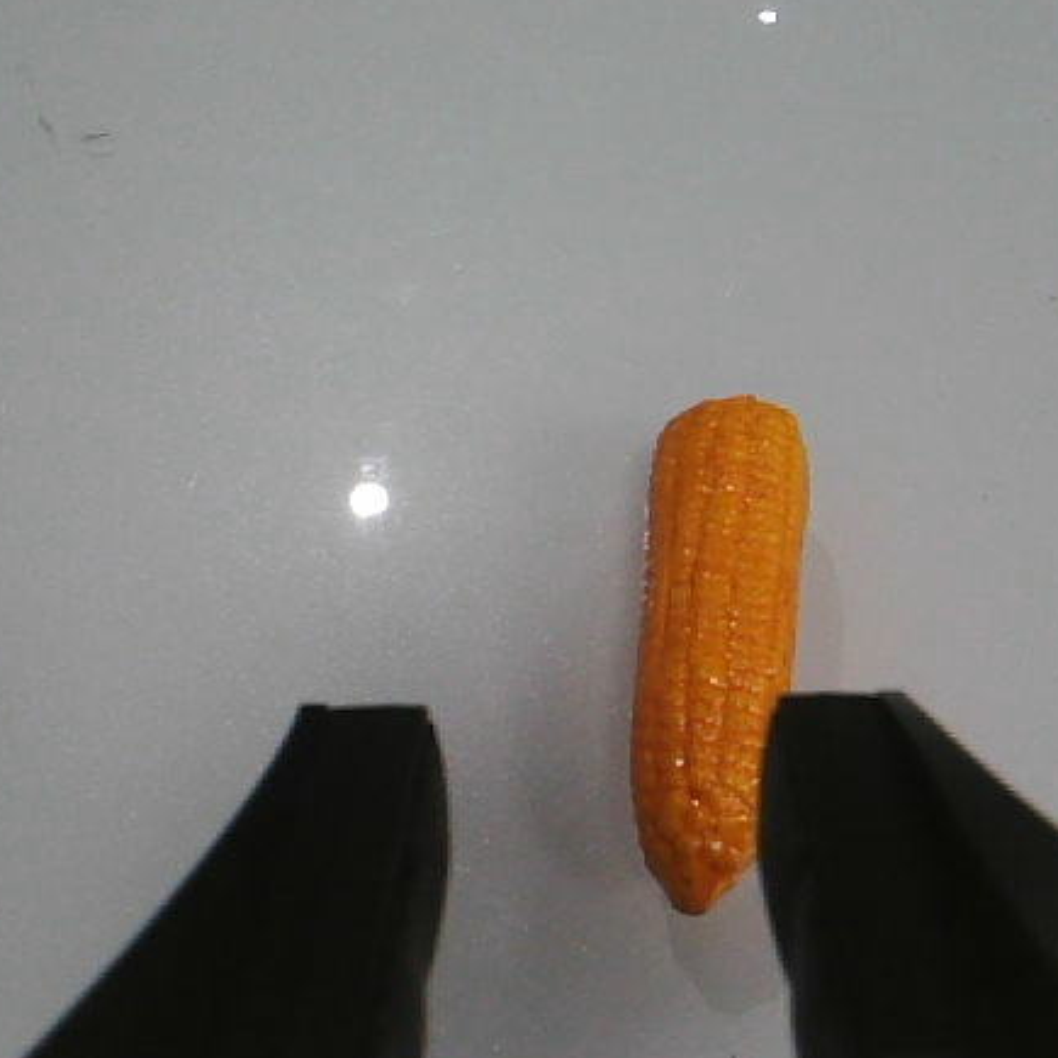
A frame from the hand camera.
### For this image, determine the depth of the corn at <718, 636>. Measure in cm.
Maybe 29.5 cm.

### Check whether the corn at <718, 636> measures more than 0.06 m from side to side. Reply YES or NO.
NO

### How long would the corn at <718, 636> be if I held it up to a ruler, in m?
About 0.134 m, I think.

